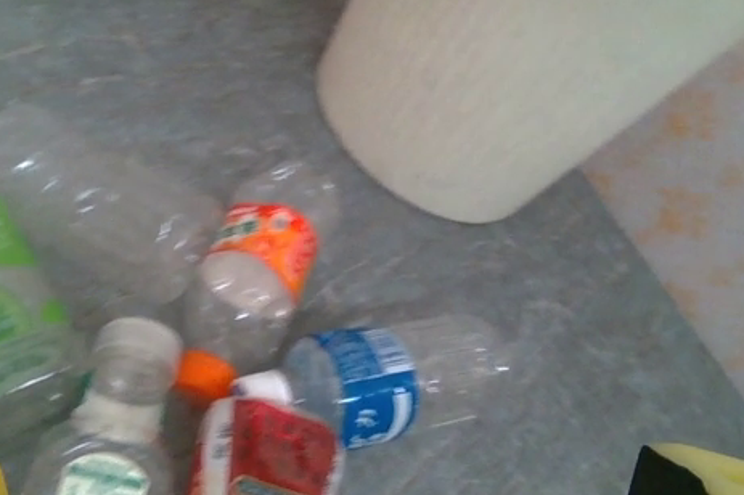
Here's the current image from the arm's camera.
[request] Is the blue-labelled bottle at (389, 376) within reach for the gripper fingertips if they can only go 410 millimetres in a straight line? (Y/N)
[reply] Y
[request] If the robot picked up the orange-labelled bottle at (256, 259), would it need to carry it left or right to reach the blue-labelled bottle at (389, 376)?
[reply] right
[request] On screen, must the orange-labelled bottle at (256, 259) move down or up to reach the blue-labelled bottle at (389, 376)?
[reply] down
